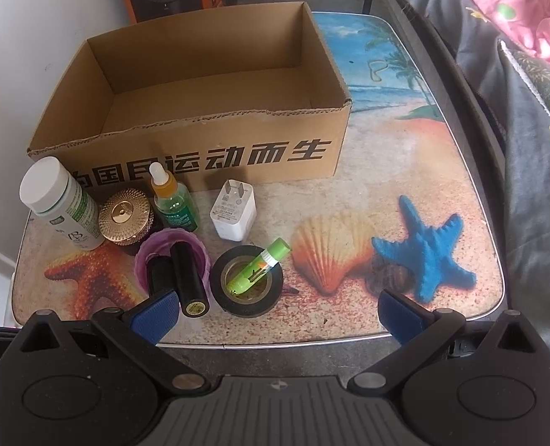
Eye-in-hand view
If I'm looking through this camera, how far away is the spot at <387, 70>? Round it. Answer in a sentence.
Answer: From where the picture was taken, the spot at <387, 70> is about 0.42 m away.
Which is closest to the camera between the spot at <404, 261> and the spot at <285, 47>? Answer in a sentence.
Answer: Of the two, the spot at <404, 261> and the spot at <285, 47>, the one nearest the camera is the spot at <404, 261>.
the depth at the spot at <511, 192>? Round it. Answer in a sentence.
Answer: The distance between the lens and the spot at <511, 192> is 0.30 m.
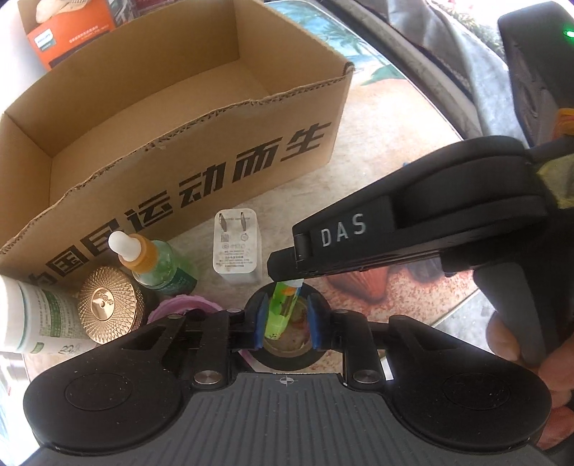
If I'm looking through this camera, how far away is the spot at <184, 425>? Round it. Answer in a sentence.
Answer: From where the picture was taken, the spot at <184, 425> is about 0.04 m away.
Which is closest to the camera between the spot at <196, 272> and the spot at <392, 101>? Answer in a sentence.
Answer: Of the two, the spot at <196, 272> and the spot at <392, 101>, the one nearest the camera is the spot at <196, 272>.
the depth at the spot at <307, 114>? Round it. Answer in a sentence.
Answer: The distance between the lens and the spot at <307, 114> is 0.15 m.
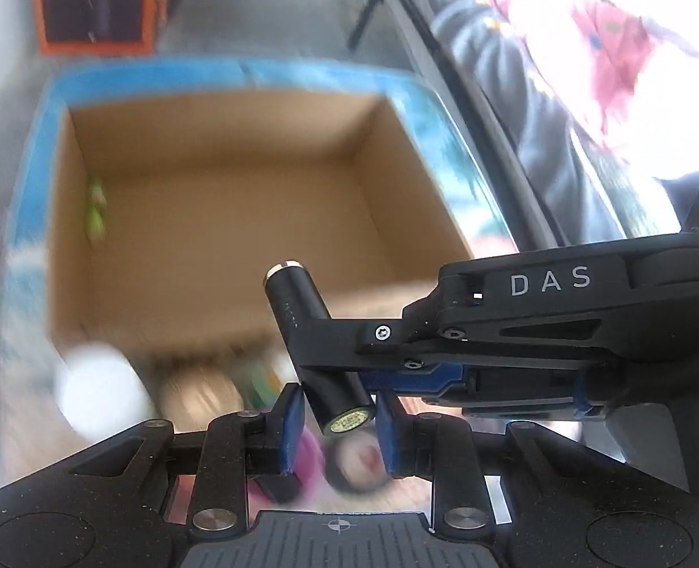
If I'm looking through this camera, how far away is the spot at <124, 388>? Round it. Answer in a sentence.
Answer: From where the picture was taken, the spot at <124, 388> is about 0.20 m away.
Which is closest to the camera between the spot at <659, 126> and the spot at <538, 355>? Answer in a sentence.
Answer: Of the two, the spot at <659, 126> and the spot at <538, 355>, the one nearest the camera is the spot at <538, 355>.
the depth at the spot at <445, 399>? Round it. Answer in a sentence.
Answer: The distance between the lens and the spot at <445, 399> is 0.14 m.
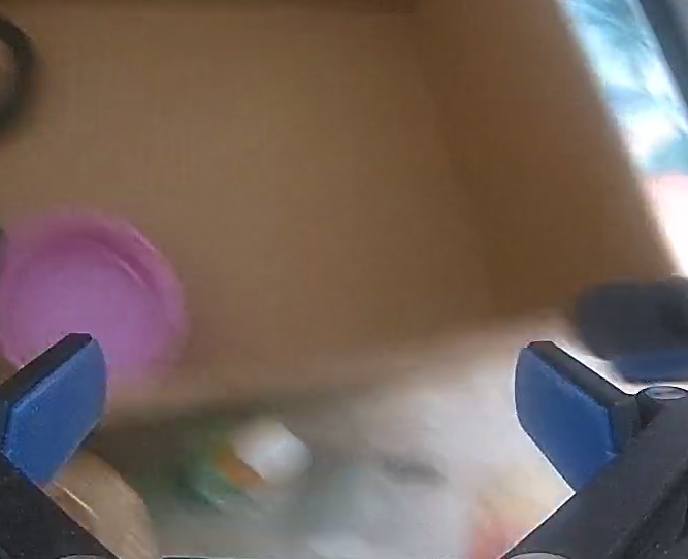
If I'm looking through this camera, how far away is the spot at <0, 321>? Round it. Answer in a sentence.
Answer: From where the picture was taken, the spot at <0, 321> is about 0.25 m away.
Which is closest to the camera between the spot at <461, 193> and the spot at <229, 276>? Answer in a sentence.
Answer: Of the two, the spot at <461, 193> and the spot at <229, 276>, the one nearest the camera is the spot at <229, 276>.
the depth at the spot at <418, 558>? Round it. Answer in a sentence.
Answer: The distance between the lens and the spot at <418, 558> is 0.30 m.
